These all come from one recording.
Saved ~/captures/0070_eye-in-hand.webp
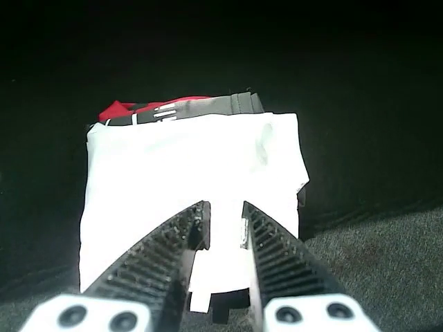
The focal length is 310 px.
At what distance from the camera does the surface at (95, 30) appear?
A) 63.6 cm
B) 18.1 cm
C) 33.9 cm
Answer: C
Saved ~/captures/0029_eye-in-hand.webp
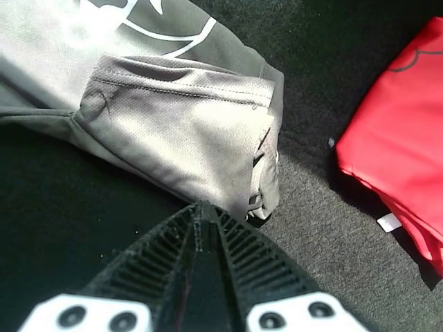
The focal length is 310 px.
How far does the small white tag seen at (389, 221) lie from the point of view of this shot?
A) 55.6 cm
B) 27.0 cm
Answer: B
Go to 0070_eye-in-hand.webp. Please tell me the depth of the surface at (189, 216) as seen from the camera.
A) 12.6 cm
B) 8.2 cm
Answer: A
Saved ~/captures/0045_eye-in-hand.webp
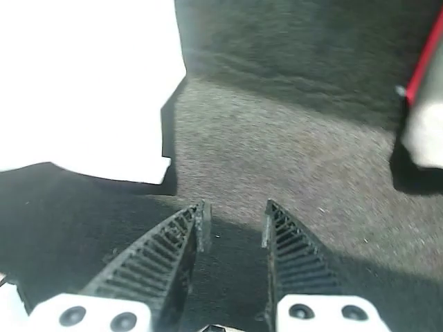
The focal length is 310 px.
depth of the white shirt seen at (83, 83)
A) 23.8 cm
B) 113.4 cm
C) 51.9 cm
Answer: A
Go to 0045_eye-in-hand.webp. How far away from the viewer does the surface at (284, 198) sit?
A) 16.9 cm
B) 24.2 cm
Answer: B
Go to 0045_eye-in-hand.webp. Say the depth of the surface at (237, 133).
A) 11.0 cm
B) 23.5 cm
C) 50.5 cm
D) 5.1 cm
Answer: B
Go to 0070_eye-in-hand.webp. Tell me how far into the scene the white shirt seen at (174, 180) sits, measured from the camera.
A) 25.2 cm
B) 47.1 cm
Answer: A
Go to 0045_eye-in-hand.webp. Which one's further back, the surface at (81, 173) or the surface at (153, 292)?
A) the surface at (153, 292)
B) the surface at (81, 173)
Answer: B
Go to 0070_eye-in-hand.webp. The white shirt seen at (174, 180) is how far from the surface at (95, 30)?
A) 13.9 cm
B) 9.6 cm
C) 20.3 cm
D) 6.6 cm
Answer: C
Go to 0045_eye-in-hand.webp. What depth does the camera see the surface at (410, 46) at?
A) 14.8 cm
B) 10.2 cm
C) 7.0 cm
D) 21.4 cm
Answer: D
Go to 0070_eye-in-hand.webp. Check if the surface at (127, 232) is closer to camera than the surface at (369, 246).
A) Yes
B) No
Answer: A
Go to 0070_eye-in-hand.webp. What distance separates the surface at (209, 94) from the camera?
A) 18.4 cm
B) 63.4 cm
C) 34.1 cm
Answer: C
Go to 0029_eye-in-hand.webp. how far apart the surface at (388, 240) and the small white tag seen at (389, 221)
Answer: 1.7 cm
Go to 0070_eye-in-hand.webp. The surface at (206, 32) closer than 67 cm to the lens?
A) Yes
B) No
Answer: A
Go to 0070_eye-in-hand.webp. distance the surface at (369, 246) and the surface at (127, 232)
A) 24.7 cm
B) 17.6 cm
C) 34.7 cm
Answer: A
